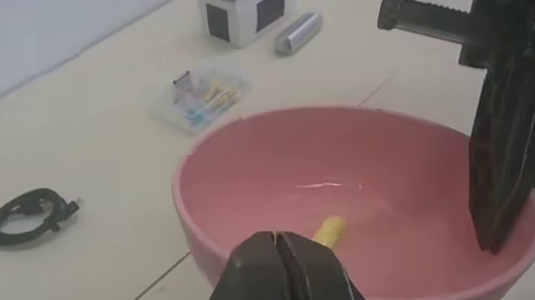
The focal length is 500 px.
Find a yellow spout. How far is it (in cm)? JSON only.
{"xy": [328, 230], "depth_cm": 21.4}
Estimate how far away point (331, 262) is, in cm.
7.4
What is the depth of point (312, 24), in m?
0.606
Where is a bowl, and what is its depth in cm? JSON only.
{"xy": [369, 217], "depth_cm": 23.1}
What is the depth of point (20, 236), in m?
0.401
